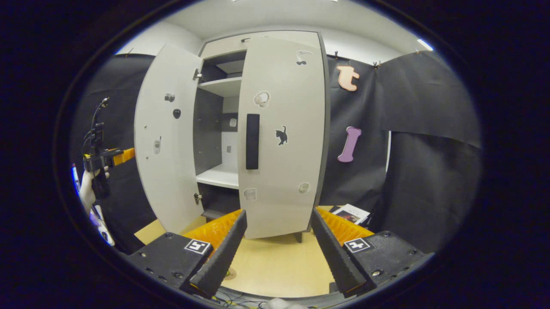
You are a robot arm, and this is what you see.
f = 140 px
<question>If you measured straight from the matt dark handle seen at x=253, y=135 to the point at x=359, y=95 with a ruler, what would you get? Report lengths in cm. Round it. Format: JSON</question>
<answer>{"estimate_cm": 91}</answer>
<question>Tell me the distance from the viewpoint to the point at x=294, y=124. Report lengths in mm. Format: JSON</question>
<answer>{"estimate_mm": 365}</answer>
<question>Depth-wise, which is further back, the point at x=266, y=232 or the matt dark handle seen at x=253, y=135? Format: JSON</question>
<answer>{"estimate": "point at x=266, y=232"}</answer>
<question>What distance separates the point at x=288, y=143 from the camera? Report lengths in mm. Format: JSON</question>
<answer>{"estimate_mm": 369}</answer>
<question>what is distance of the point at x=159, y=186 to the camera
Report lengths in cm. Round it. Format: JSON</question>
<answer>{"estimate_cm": 30}</answer>
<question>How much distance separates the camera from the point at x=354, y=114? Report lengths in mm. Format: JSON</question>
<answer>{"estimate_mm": 799}</answer>
